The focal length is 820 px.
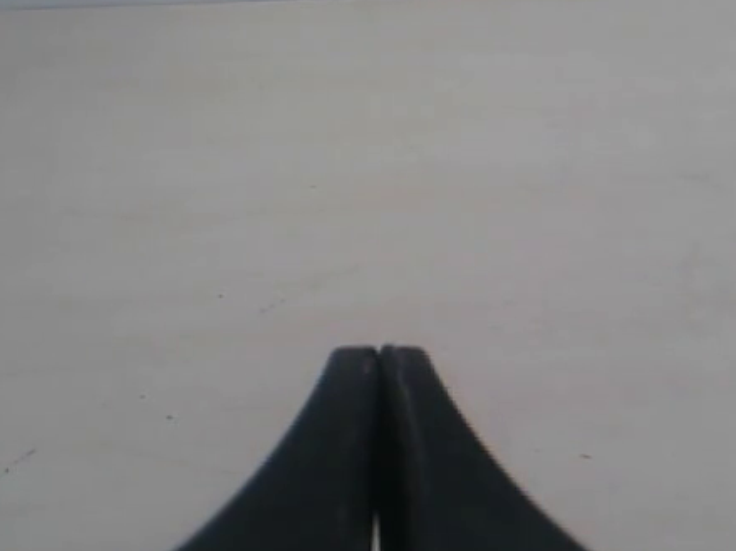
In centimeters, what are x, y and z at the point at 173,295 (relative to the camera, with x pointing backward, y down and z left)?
(-38.9, 0.9, 9.0)

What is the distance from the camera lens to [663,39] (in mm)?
576

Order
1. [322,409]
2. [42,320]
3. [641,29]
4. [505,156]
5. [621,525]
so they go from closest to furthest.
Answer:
[322,409] → [621,525] → [42,320] → [505,156] → [641,29]

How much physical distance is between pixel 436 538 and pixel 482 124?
0.441 metres

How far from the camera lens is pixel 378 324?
371 millimetres

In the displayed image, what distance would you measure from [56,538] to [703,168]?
1.191ft

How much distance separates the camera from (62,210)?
44.1 cm

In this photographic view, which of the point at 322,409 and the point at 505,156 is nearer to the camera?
the point at 322,409

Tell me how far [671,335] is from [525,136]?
167mm

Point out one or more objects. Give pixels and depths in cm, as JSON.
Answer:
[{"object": "tabletop", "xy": [381, 159], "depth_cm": 47.0}]

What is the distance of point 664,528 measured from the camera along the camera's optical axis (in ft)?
0.970

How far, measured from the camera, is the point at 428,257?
0.405 meters

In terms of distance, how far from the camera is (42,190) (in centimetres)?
45.6

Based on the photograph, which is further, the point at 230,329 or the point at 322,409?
the point at 230,329

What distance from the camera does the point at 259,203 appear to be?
0.442 metres

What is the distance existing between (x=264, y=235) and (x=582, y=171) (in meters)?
0.180

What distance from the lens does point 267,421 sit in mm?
334

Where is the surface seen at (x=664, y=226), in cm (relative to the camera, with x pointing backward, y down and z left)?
(-41.7, -2.5, -15.0)
